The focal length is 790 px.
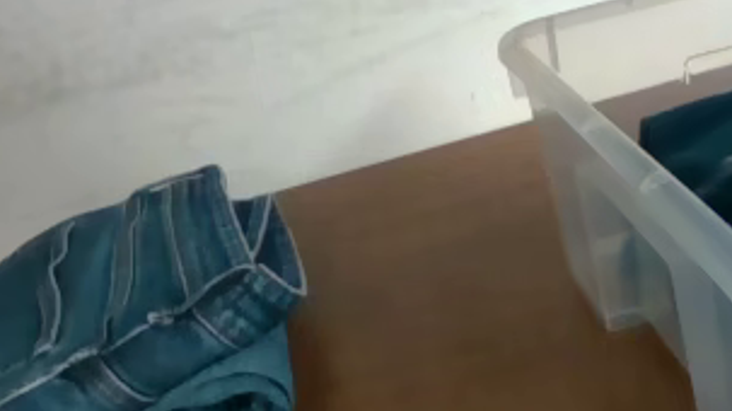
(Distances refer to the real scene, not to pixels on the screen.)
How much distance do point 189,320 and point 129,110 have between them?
0.890 ft

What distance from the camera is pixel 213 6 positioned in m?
0.574

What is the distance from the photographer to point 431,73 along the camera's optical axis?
0.614m

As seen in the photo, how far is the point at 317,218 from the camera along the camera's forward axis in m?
0.576

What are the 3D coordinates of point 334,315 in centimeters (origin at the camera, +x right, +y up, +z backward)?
(-1.8, -6.4, -45.6)

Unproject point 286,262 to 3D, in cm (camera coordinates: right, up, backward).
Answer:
(-4.2, -3.1, -42.6)

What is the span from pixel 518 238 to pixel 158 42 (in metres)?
0.296

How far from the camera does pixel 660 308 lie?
35.3 cm

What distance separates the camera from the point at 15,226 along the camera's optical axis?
2.047 feet

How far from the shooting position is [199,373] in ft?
1.192

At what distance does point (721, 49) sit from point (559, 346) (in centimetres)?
17.3

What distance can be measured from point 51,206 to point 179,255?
0.224 metres

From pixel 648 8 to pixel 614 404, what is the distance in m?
0.189

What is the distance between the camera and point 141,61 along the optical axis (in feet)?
1.915

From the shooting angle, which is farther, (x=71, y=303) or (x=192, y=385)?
(x=71, y=303)

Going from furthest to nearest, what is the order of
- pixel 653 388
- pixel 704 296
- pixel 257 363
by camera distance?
pixel 257 363 → pixel 653 388 → pixel 704 296

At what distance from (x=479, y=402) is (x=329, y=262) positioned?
0.591 feet

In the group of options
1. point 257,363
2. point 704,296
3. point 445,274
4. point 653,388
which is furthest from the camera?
point 445,274

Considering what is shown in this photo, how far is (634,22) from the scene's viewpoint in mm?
379

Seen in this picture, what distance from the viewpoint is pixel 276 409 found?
0.361 m

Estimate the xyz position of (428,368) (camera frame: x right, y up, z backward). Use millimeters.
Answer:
(32, -82, -391)

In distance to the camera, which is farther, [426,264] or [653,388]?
[426,264]

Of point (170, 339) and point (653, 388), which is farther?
point (170, 339)
